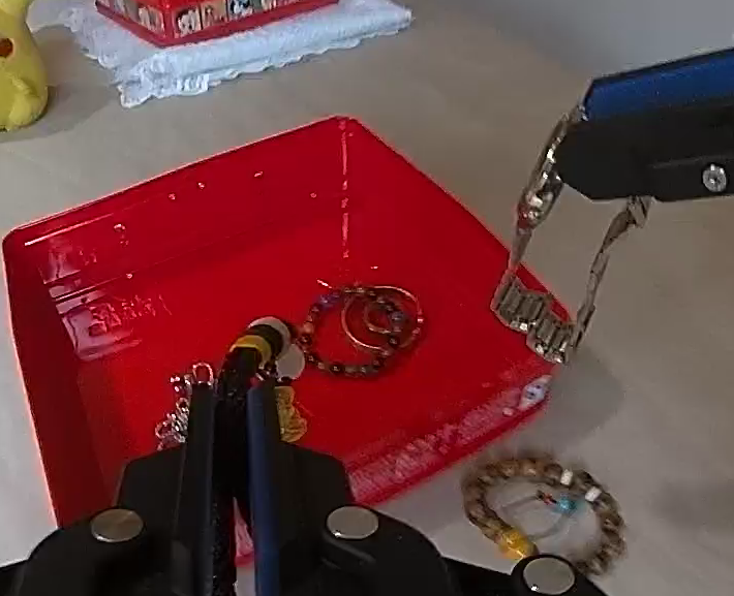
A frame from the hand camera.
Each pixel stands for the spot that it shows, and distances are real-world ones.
[INFO] the spot at (421, 49) ↔ the spot at (704, 579) distance: 57.5cm.
[INFO] the spot at (306, 565) ↔ the spot at (653, 247) distance: 41.7cm.
[INFO] the spot at (408, 365) ↔ the spot at (650, 553) distance: 17.2cm.
[INFO] the spot at (516, 374) depth: 28.4cm.
[INFO] the spot at (704, 579) z distance from camera: 26.3cm.
[INFO] front-most of the spot at (408, 365), the spot at (421, 49): The spot at (408, 365).
